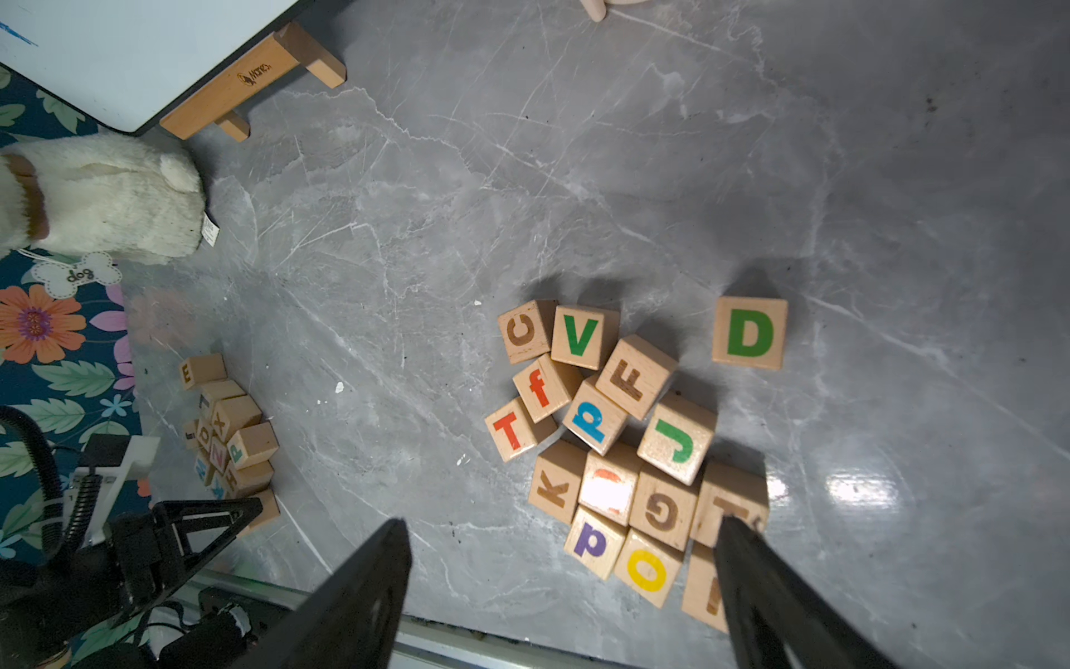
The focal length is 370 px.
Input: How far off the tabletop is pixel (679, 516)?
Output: 30 millimeters
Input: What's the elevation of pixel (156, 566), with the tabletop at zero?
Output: 101 millimeters
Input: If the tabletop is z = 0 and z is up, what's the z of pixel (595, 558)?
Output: 30 millimeters
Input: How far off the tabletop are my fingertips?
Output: 143 millimeters
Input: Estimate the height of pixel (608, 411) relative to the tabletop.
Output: 29 millimeters
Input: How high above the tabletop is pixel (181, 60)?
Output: 75 millimeters
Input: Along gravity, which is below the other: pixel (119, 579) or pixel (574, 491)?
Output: pixel (574, 491)
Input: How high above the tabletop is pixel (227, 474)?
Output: 30 millimeters
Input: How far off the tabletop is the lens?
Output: 226 millimeters
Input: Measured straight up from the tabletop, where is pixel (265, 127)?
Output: 0 millimeters
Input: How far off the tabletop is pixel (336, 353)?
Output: 0 millimeters
